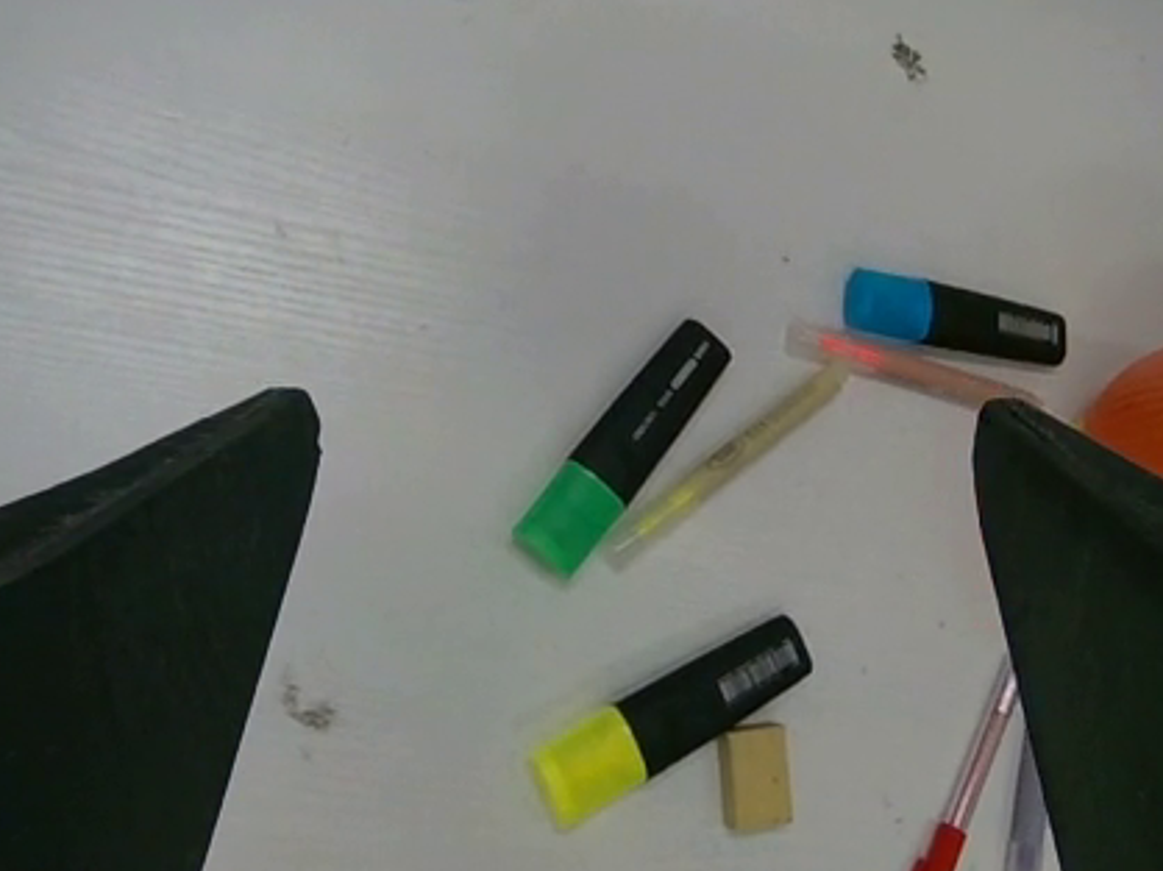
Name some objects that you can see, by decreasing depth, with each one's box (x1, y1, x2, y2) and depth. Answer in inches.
- blue highlighter: [843, 267, 1066, 367]; 17.2 in
- clear pen: [785, 320, 1043, 409]; 17.0 in
- yellow pen: [607, 362, 849, 565]; 16.5 in
- green highlighter: [512, 320, 732, 579]; 15.0 in
- beige eraser: [718, 724, 793, 835]; 14.7 in
- yellow highlighter: [529, 615, 812, 829]; 14.0 in

